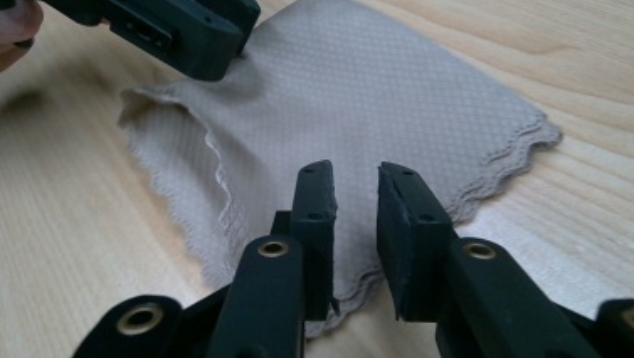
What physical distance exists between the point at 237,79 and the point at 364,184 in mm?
84

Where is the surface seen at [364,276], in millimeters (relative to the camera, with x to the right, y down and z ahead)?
(13, 27, 102)

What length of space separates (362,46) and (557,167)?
0.09 meters

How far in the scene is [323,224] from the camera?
0.07 meters

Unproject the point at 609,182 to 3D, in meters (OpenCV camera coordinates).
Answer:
(0.095, 0.001, 0.116)

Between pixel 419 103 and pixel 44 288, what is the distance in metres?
0.16

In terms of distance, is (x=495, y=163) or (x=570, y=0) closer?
(x=495, y=163)

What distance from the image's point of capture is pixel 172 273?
13.0 centimetres

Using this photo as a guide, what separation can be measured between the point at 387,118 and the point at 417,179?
5.5 cm

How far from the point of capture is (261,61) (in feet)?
0.55

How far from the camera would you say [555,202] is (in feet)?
0.38

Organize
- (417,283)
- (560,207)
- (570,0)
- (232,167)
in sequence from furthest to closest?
(570,0) > (232,167) > (560,207) > (417,283)

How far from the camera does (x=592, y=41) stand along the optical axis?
14.9cm

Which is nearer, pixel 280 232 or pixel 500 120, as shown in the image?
pixel 280 232

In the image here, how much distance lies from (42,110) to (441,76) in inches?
8.07

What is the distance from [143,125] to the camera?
0.559 feet

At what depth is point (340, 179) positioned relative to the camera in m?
0.12

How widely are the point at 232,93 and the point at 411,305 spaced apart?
0.405 ft

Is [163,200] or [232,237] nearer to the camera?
[232,237]

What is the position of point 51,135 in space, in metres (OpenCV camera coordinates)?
(-0.134, -0.022, 0.186)

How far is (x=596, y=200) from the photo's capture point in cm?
11.4

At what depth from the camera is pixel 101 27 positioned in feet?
0.77

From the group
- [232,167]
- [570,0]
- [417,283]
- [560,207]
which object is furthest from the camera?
[570,0]
